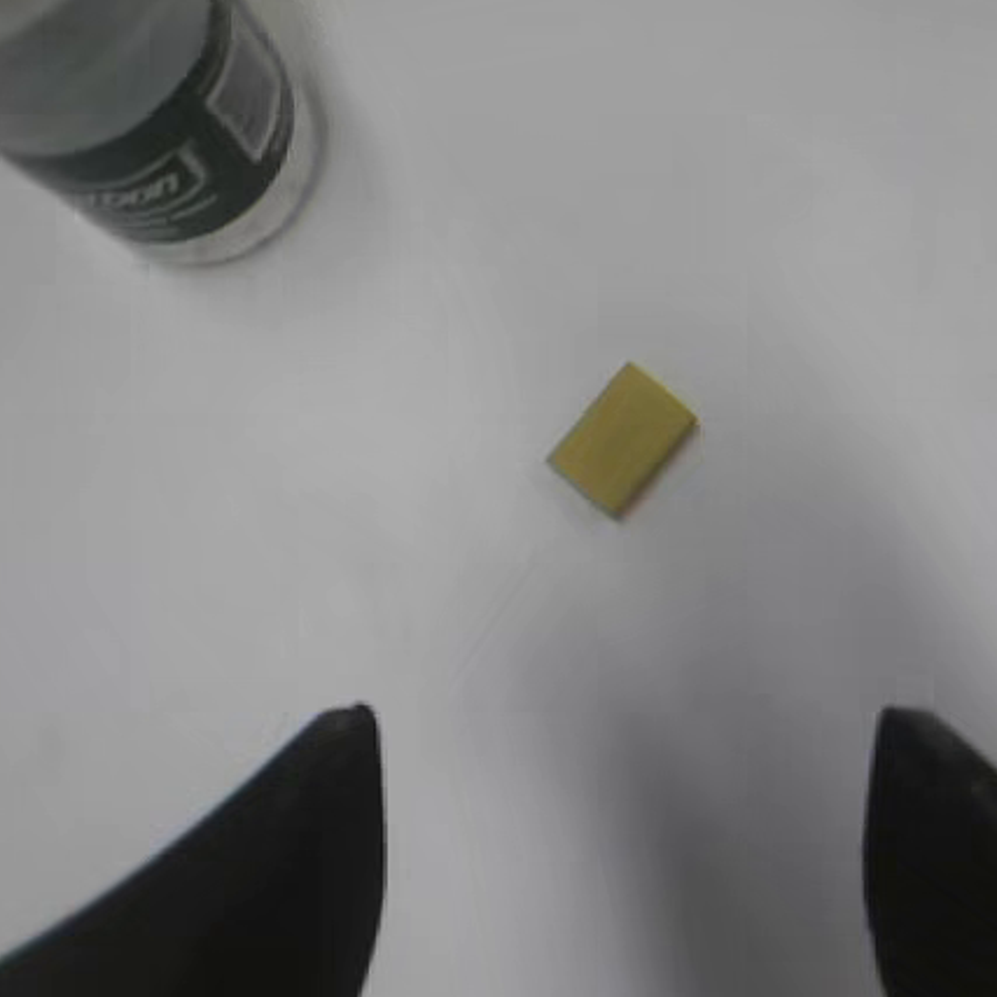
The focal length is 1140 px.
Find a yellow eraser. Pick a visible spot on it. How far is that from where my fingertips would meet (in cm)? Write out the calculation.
Where the fingertips would meet: at (619, 785), depth ≈ 12.0 cm
Yellow eraser: at (622, 440), depth ≈ 26.8 cm
Ahead = object depth - fingertip depth = 26.8 - 12.0 = 14.8 cm
Right of the fingertips ≈ 0.3 cm
Down from the fingertips ≈ -4.2 cm
Distance = √(ahead² + right² + down²) = √(14.8² + 0.3² + (-4.2)²) = 15.4 cm
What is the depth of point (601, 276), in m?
0.282
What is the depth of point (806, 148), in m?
0.284
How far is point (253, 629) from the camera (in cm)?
27.6
